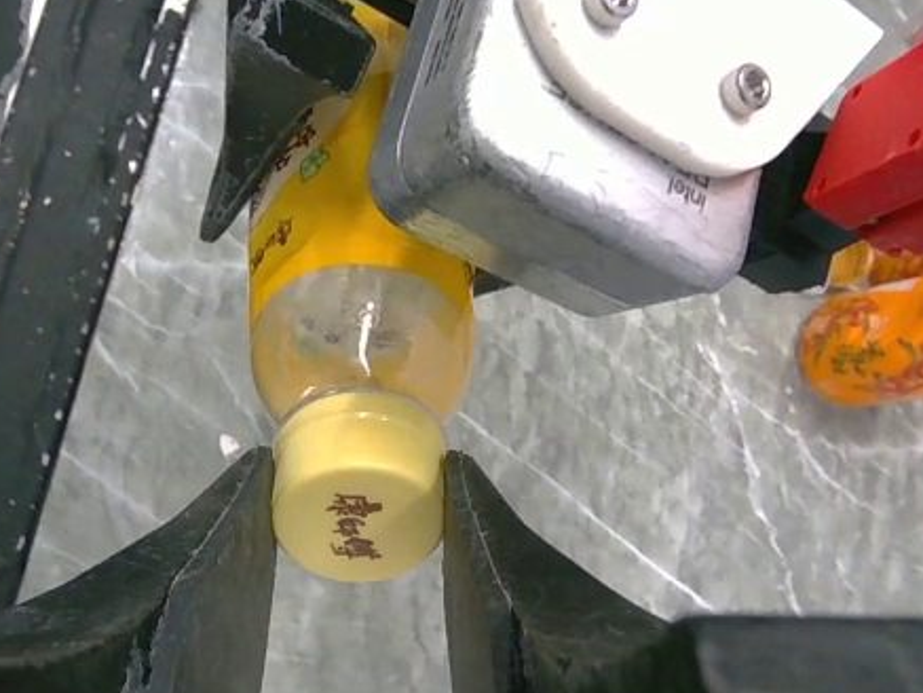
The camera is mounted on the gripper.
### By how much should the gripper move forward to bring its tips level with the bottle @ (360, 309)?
2.7 cm.

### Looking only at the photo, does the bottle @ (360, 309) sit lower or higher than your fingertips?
Higher.

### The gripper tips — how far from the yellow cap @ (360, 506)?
1.3 cm.

